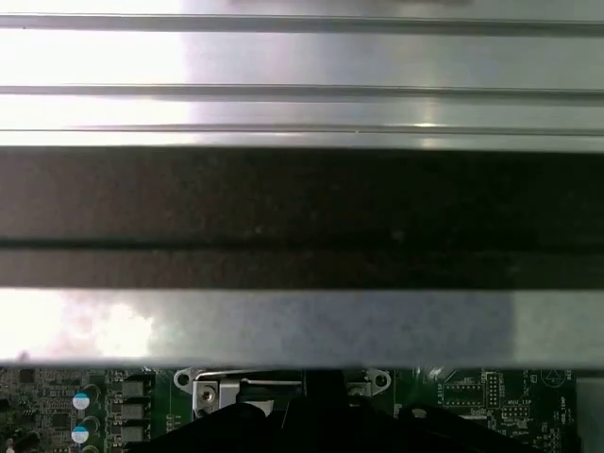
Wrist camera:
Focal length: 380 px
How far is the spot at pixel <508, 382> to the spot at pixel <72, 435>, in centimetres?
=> about 20.5 centimetres
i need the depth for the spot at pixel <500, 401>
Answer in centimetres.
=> about 18.0 centimetres
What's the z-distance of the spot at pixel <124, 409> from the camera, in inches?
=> about 6.7 inches
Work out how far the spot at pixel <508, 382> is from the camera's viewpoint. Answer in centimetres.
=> about 18.0 centimetres
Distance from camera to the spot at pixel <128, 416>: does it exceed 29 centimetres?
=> no
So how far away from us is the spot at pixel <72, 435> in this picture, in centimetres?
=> about 16.7 centimetres
